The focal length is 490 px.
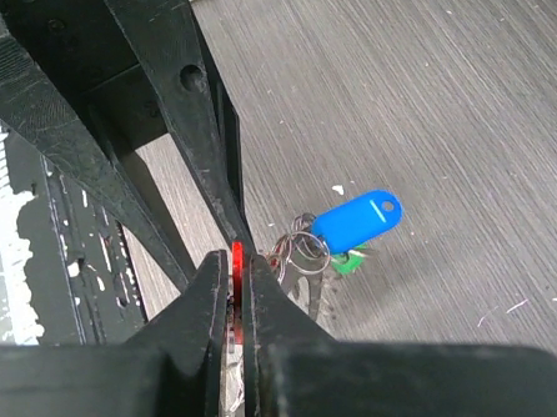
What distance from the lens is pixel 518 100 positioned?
39.6cm

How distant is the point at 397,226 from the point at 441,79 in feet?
0.433

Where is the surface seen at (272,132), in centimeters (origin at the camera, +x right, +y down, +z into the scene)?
(-0.5, -6.7, 43.8)

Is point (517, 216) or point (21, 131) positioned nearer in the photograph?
point (21, 131)

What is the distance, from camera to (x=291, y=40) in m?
0.463

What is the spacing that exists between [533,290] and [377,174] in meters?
0.139

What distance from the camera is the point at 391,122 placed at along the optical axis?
415mm

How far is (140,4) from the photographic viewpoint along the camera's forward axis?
135mm

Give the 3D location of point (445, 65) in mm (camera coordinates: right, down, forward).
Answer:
(139, -120, 419)

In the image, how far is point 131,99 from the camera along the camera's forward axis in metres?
0.185

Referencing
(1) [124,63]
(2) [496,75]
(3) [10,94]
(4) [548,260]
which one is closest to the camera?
(3) [10,94]

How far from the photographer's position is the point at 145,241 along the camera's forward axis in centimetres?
17.4

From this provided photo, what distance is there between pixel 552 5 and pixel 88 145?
1.350ft

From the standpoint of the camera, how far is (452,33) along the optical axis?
427mm

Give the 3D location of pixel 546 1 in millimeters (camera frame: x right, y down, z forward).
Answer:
(220, -170, 416)

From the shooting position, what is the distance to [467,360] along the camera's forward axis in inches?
1.38

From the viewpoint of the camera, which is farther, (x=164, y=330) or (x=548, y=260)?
(x=548, y=260)

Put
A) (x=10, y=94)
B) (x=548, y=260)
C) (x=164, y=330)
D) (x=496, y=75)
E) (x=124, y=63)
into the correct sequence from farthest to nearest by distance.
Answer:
(x=496, y=75) → (x=548, y=260) → (x=124, y=63) → (x=10, y=94) → (x=164, y=330)

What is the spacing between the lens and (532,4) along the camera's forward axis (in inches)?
16.45

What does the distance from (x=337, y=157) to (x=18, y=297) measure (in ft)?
1.057

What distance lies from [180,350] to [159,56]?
3.94 inches

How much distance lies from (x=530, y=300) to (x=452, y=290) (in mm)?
50
